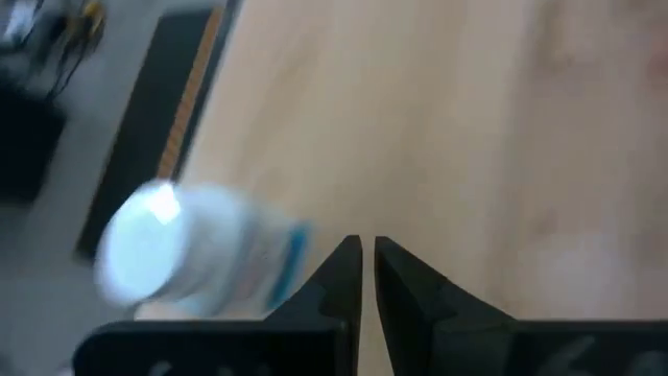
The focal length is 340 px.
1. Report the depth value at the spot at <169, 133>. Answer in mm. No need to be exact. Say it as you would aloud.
one thousand six hundred six millimetres
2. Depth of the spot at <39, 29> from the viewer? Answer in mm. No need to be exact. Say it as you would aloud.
two thousand one hundred fifty-two millimetres
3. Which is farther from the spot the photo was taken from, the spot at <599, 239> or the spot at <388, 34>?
the spot at <599, 239>
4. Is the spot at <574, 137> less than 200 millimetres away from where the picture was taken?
no
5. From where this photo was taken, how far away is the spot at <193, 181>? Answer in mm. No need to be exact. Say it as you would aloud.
two hundred twenty-five millimetres
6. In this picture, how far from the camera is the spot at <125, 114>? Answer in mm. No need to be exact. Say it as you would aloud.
one thousand seven hundred seventy-one millimetres
